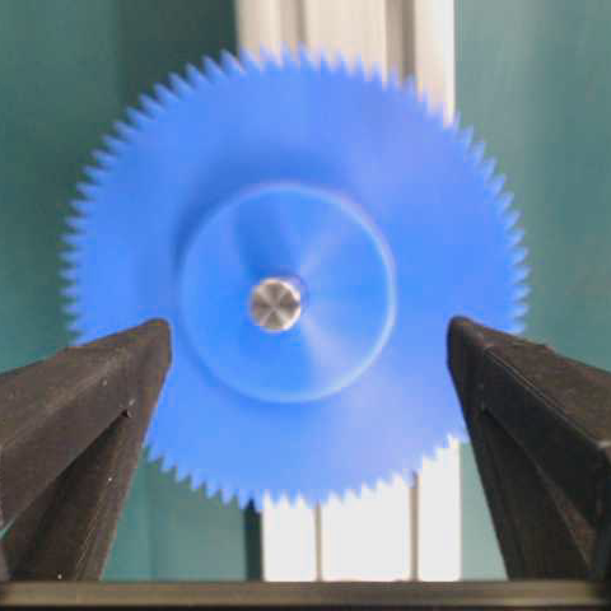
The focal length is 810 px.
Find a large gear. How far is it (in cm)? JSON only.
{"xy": [297, 287], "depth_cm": 17.5}
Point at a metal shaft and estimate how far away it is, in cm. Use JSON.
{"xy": [275, 306], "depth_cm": 17.4}
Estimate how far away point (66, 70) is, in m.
0.232
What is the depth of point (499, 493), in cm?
13.3
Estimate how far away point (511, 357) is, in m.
0.131
